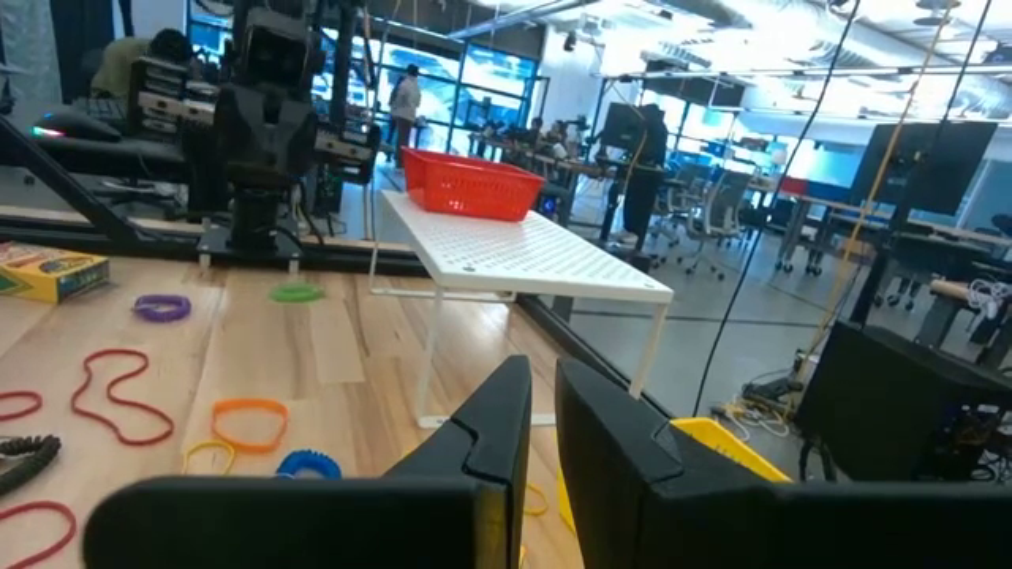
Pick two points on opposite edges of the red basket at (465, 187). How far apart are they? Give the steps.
True size ≈ 15.3 cm
Edges: (407, 178), (534, 196)
Size in pixels = √((534 - 407)² + (196 - 178)²) = 128 px
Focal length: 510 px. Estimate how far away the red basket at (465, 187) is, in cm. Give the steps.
Distance = focal length × true size / size in pixels = 510 × 15.3 / 128 = 61.0 cm
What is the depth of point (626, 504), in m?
0.07
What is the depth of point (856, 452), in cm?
210.5
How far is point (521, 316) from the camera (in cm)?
72.0
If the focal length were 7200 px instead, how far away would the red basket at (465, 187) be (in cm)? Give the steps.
Distance = focal length × true size / size in pixels = 7200 × 15.3 / 128 = 860.6 cm
